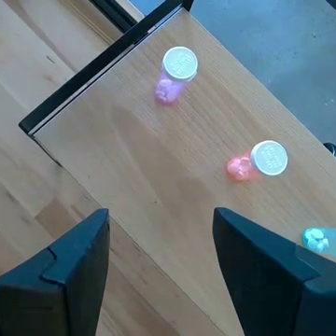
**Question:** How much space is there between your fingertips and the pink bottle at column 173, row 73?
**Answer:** 0.150m

